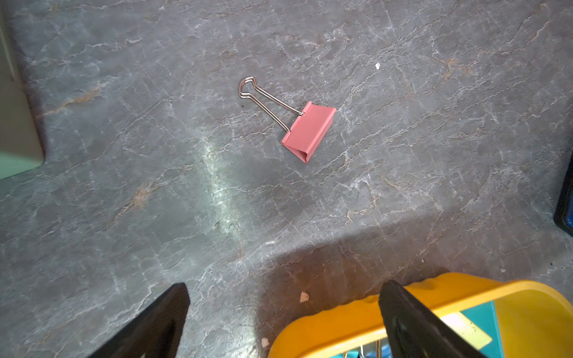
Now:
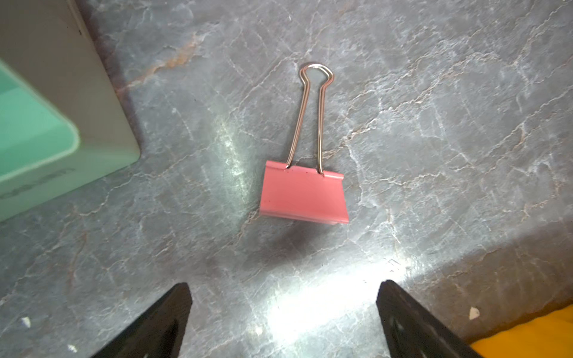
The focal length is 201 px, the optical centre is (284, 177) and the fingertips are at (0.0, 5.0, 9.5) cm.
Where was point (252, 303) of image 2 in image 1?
[116, 277]
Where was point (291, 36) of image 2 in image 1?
[169, 86]
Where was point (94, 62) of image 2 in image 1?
[18, 97]
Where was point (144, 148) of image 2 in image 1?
[48, 157]
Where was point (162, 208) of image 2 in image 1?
[54, 201]
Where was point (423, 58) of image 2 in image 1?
[268, 103]
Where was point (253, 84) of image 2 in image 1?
[137, 116]
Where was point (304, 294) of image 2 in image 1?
[160, 272]
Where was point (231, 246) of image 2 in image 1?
[104, 232]
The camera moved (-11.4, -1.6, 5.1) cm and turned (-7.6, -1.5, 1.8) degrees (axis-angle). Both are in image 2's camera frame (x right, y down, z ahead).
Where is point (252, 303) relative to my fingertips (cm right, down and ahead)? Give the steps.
Match in image 1: (116, 277)
Lens distortion: small
Without the rotation = (116, 277) rotated by (7.6, 1.5, -1.8) degrees = (136, 249)
Shift in x = 136 - 252 = -116 px
Pixels from centre = 136 - 284 = -148 px
Depth = (focal length · move right - pixels from centre · move ahead) / shift = (201 · (-11.4) - (-148) · 5.1) / (-116) = (-2291.4 - (-754.8)) / (-116) = -1536.6 / (-116) = 13.2 cm
Right of the camera ≈ -2.1 cm
Down from the camera ≈ 7.7 cm
From the fingertips = (right, down, depth) - fingertips = (-2.1, 7.7, 13.2) - (0.0, 5.0, 9.5) = (-2.1, 2.7, 3.7) cm
Between the fingers? no
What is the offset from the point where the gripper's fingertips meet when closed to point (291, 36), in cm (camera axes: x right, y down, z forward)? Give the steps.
Match in image 1: (169, 86)
Lens distortion: small
Without the rotation = (169, 86) rotated by (7.6, 1.5, -1.8) degrees = (165, 57)
Shift in x = 165 - 291 = -126 px
Pixels from centre = 165 - 284 = -119 px
Depth = (focal length · move right - pixels from centre · move ahead) / shift = (201 · (-11.4) - (-119) · 5.1) / (-126) = (-2291.4 - (-606.9)) / (-126) = -1684.5 / (-126) = 13.4 cm
Right of the camera ≈ 0.5 cm
Down from the camera ≈ -8.8 cm
From the fingertips = (right, down, depth) - fingertips = (0.5, -8.8, 13.4) - (0.0, 5.0, 9.5) = (0.5, -13.8, 3.9) cm
Between the fingers? no
